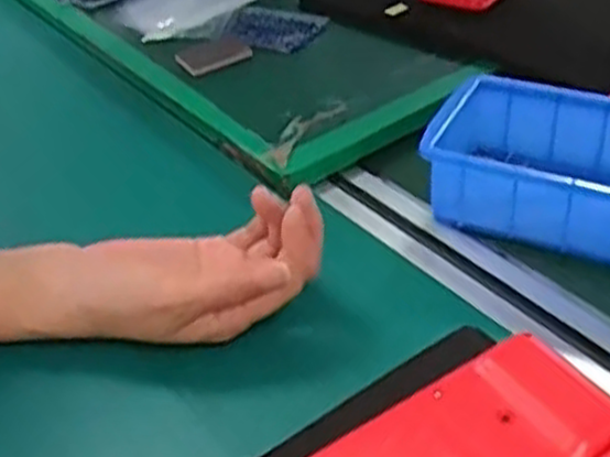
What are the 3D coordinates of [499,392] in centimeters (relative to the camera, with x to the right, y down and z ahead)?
(7.6, 6.4, 33.8)

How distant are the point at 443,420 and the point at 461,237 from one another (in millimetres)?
196

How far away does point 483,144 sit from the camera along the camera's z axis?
55.5cm

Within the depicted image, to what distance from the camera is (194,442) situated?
475mm

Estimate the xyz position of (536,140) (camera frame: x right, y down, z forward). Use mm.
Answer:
(149, -56, 550)

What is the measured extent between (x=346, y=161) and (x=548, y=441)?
0.28 meters

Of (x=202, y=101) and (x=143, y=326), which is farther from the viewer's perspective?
(x=202, y=101)

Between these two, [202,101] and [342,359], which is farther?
[202,101]

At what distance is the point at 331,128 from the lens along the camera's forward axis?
0.57m

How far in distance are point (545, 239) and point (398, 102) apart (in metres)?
0.15

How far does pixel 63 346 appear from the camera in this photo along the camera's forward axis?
44.7 cm

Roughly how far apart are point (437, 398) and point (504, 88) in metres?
0.26

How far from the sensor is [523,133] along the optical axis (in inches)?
21.61

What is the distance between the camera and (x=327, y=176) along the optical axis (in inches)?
21.85

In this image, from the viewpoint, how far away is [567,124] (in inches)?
21.09

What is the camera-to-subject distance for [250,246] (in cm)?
47.0

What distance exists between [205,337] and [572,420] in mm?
192

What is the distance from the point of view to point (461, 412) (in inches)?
13.13

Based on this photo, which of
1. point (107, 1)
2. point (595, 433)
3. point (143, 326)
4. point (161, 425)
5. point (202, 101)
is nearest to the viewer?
point (595, 433)

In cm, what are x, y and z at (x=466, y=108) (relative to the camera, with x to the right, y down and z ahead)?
(10.2, -7.6, 54.1)

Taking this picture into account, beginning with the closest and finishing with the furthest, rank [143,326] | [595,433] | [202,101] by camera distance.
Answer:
[595,433], [143,326], [202,101]

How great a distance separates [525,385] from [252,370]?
172mm

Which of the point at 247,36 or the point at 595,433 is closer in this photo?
the point at 595,433
